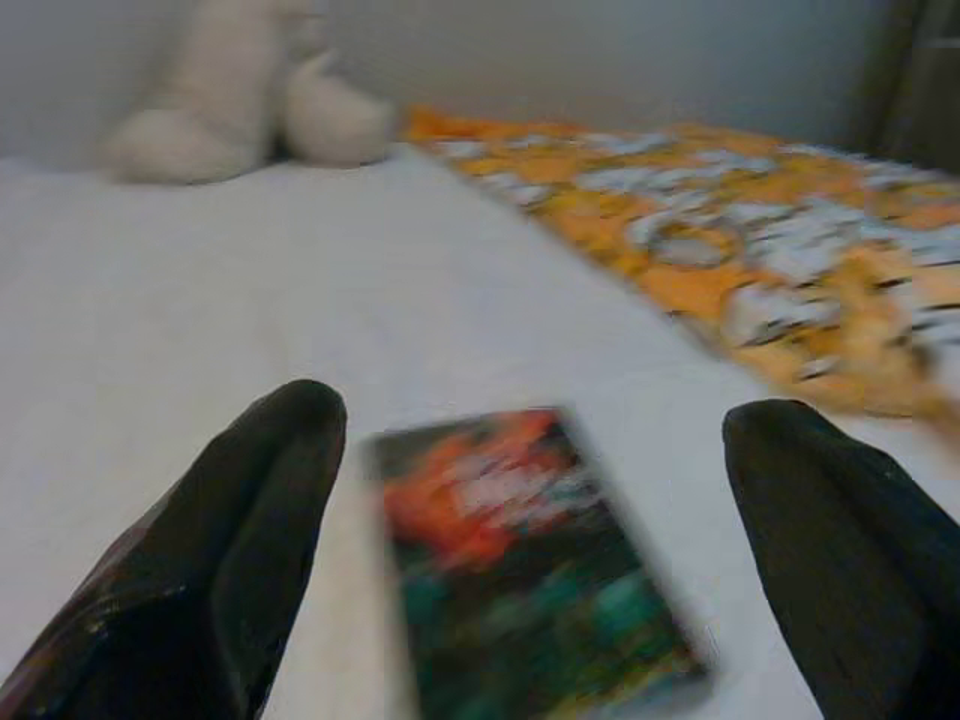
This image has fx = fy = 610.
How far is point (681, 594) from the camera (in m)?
0.326
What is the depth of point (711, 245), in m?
0.735
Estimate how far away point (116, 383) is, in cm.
47.6
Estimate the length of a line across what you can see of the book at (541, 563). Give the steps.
True size ≈ 13.4 cm
Endpoints: (399, 591), (633, 546)
Apparent size = sqrt((633 - 399)^2 + (591 - 546)^2) = 238 px
